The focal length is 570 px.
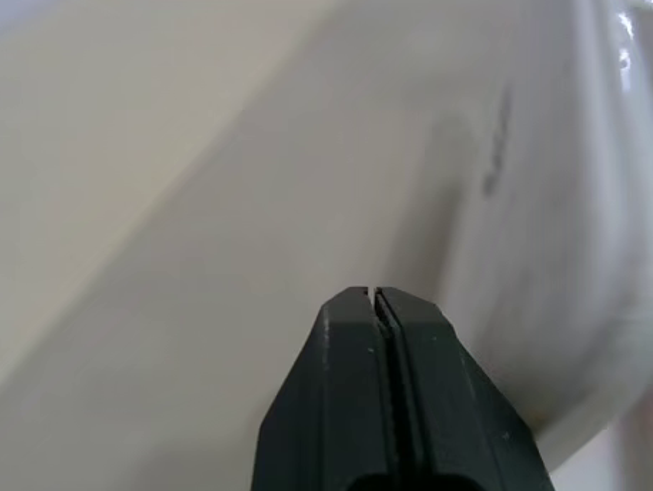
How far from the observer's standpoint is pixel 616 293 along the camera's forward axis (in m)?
0.063

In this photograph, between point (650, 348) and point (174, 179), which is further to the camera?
point (174, 179)

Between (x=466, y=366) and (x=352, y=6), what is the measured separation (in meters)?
0.409

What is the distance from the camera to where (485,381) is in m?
0.072

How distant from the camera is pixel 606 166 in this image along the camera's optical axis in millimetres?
73

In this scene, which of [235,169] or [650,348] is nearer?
[650,348]

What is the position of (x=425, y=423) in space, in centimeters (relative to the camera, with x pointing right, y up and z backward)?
(1.1, -2.0, -6.1)

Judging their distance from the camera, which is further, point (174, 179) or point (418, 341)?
point (174, 179)

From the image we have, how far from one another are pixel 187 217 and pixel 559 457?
0.201 m

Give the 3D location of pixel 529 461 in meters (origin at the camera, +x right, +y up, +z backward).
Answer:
(0.023, -0.024, -0.061)

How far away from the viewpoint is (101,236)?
0.805ft

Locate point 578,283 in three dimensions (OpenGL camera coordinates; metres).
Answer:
(0.030, -0.004, -0.065)

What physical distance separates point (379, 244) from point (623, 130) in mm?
134

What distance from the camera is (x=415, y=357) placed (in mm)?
69

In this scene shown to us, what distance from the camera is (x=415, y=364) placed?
68mm

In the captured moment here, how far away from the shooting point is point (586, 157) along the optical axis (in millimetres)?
76

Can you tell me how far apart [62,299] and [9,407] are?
5.1 cm

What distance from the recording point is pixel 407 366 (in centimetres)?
6.9

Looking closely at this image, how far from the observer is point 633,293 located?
0.062 metres

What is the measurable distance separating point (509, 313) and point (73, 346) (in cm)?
16.1
